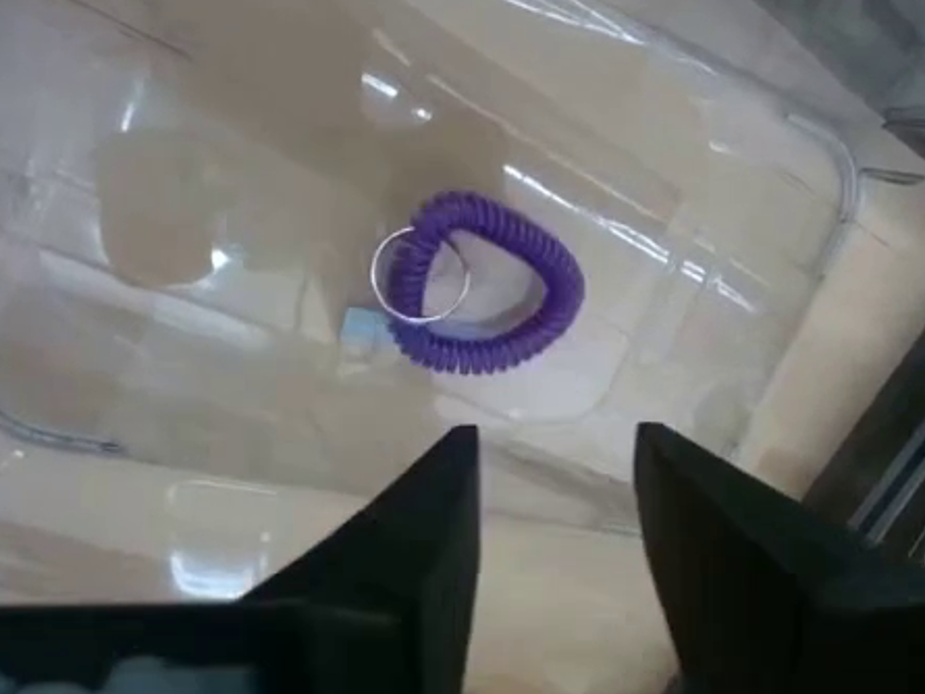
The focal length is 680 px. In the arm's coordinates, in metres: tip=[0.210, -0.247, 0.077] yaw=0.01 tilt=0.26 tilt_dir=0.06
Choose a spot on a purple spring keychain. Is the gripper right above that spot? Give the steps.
Purple spring keychain: pixel (483, 287)
Spot straight below the gripper: (464, 308)
Error right in the image ≈ 0.006 m
Error up in the image ≈ 0.005 m
Image right, in the arm's axes = (cos(yaw), sin(yaw)) = (cos(0.01), sin(0.01)) = (1.000, 0.010)
Image up, in the arm's axes = (-sin(yaw), cos(yaw)) = (-0.010, 1.000)
Move = error right × image right + error up × image up = 0.006 × (1.000, 0.010) + 0.005 × (-0.010, 1.000) = (0.006, 0.005) m
Target = tip + move = (0.210, -0.247) + (0.006, 0.005) = (0.216, -0.242) m
Length of the move = √(0.006² + 0.005²) = 0.008 m
Lined up (within 0.02 m)? 0.008 < 0.02, so yes
